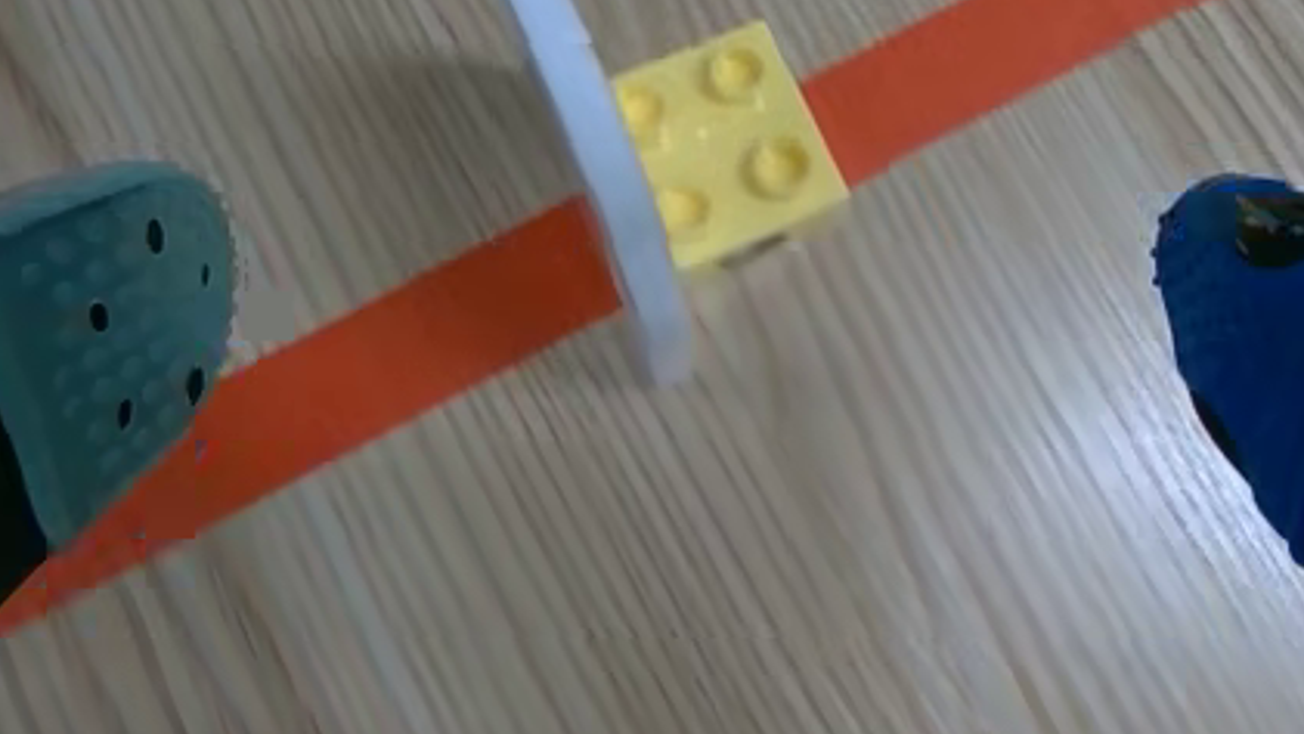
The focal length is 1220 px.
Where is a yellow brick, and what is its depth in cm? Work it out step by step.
Position in the image: (726, 144)
Edges: (692, 48), (766, 238)
Size in the image = √((766 - 692)² + (238 - 48)²) = 204 px
Physical size ≈ 3.3 cm
Distance from the camera = focal length · physical size / size in the image = 1220 · 3.3 / 204 = 19.7 cm
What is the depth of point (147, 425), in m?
0.10
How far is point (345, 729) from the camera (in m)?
0.18
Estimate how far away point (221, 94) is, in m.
0.21
